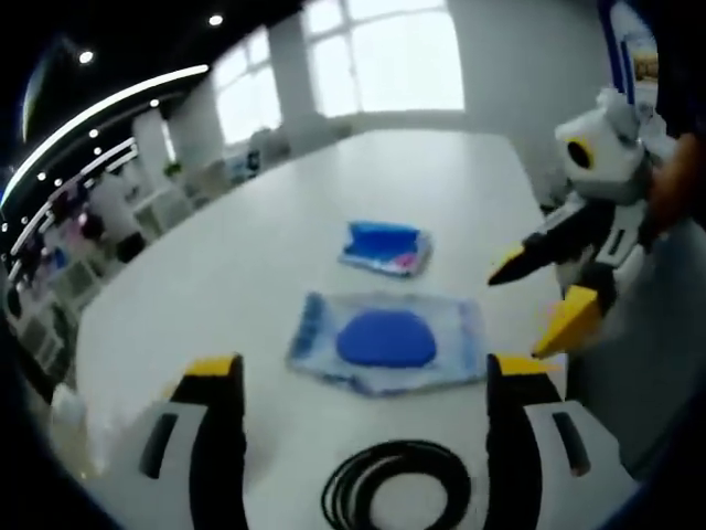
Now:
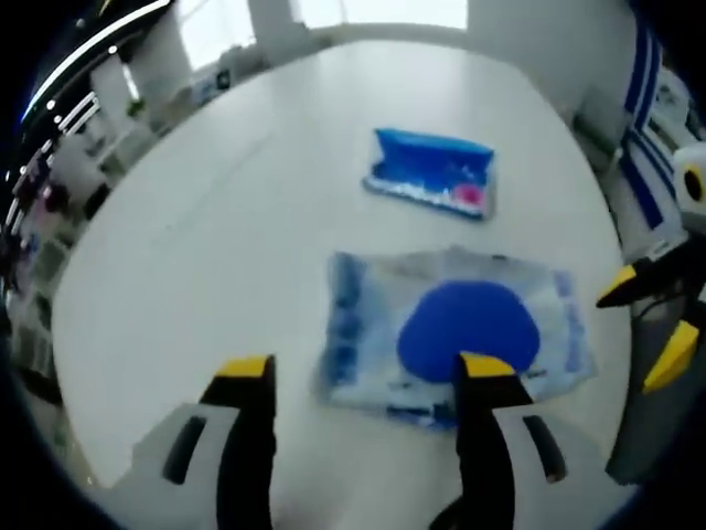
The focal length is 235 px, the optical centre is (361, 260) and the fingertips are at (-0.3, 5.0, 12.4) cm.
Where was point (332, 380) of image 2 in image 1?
[296, 355]
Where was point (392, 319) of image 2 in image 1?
[335, 328]
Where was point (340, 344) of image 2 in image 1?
[304, 337]
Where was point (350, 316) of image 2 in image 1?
[312, 324]
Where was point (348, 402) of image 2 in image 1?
[303, 368]
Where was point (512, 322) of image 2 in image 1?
[412, 334]
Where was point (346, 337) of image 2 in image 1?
[308, 334]
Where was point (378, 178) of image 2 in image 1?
[348, 255]
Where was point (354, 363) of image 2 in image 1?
[310, 348]
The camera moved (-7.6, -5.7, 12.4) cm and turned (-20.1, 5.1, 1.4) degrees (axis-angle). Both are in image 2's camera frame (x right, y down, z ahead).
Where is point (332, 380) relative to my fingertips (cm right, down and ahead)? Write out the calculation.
Same point in image 1: (296, 355)
Lens distortion: small
Corrected for the turn = (296, 355) rotated by (20.1, -5.1, -1.4) degrees = (280, 271)
Shift in y = 271 - 380 = -109 px
Pixels from centre = 271 - 260 = 11 px
Depth = (focal length * move down - pixels from centre * move ahead) / shift = (235 * (-5.7) - 11 * 12.4) / (-109) = (-1339.5 - 136.4) / (-109) = -1475.9 / (-109) = 13.5 cm
Right of the camera ≈ -1.9 cm
Down from the camera ≈ 7.6 cm
From the fingertips = (right, down, depth) - fingertips = (-1.9, 7.6, 13.5) - (-0.3, 5.0, 12.4) = (-1.6, 2.6, 1.1) cm
Between the fingers? no
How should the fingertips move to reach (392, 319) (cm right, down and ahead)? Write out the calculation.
Same point in image 1: (335, 328)
Lens distortion: small
Corrected for the turn = (335, 328) rotated by (20.1, -5.1, -1.4) degrees = (315, 245)
Shift in x = 315 - 392 = -77 px
Pixels from centre = 315 - 361 = -46 px
Depth = (focal length * move right - pixels from centre * move ahead) / shift = (235 * (-7.6) - (-46) * 12.4) / (-77) = (-1786 - (-570.4)) / (-77) = -1215.6 / (-77) = 15.8 cm
Right of the camera = (x - centre x) * depth / focal length = (392 - 361) * 15.8 / 235 = 2.1 cm
Down from the camera = (y - centre y) * depth / focal length = (319 - 260) * 15.8 / 235 = 4.0 cm
From the fingertips = (right, down, depth) - fingertips = (2.1, 4.0, 15.8) - (-0.3, 5.0, 12.4) = (2.4, -1.0, 3.4) cm
Between the fingers? no
